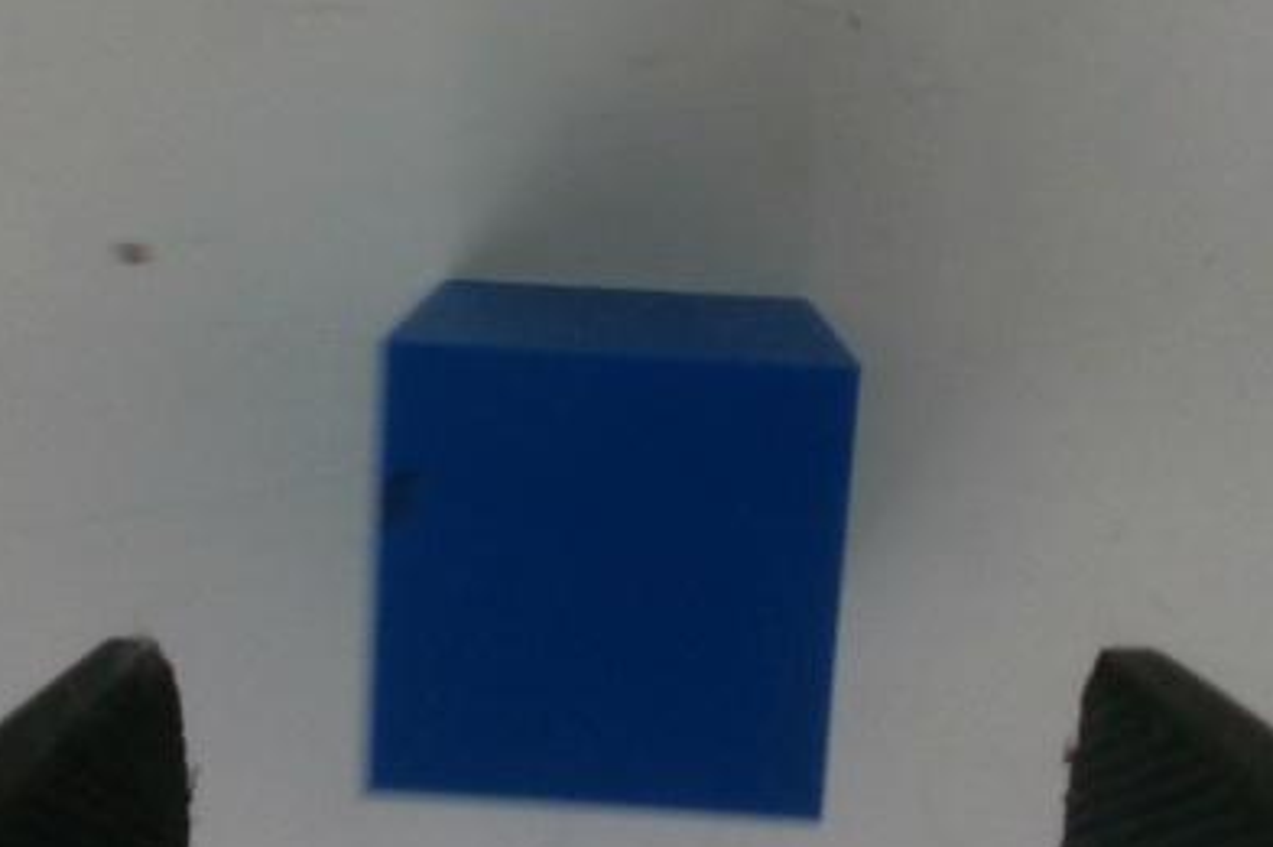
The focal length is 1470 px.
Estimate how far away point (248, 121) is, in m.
0.194
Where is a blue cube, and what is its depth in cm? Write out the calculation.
Location: (615, 540)
Edge pixels: (379, 529), (842, 563)
Span in pixels = √((842 - 379)² + (563 - 529)²) = 464 px
Actual span ≈ 4.9 cm
Depth = focal length · actual span / span in pixels = 1470 · 4.9 / 464 = 15.5 cm
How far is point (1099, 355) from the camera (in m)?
0.198
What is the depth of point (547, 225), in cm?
19.7
